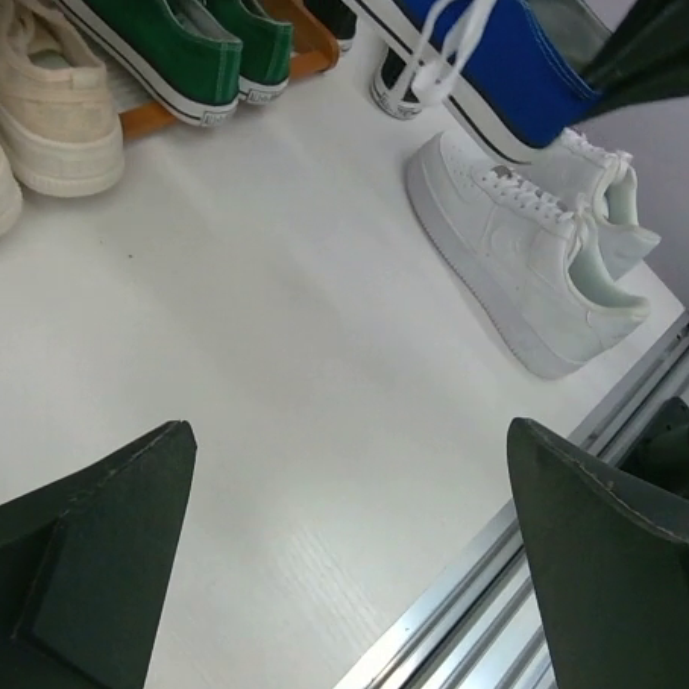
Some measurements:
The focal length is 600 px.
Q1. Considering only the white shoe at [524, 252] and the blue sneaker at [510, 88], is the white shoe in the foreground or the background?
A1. The background

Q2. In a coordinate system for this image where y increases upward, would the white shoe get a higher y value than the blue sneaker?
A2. No

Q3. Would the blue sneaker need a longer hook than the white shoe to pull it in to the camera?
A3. No

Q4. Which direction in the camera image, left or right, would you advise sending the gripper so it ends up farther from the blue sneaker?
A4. Left

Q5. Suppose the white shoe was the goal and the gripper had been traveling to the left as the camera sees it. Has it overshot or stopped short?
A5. Overshot

